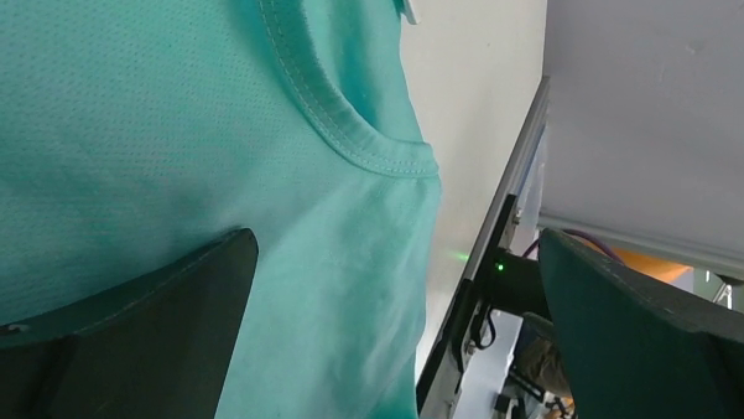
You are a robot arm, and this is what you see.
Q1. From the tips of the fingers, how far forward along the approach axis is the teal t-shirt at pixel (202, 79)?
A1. 0.018 m.

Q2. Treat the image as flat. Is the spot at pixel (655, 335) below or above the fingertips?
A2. Below.

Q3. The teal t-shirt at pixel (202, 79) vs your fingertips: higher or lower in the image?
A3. Higher.

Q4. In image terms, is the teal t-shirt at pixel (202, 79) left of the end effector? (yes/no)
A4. Yes.

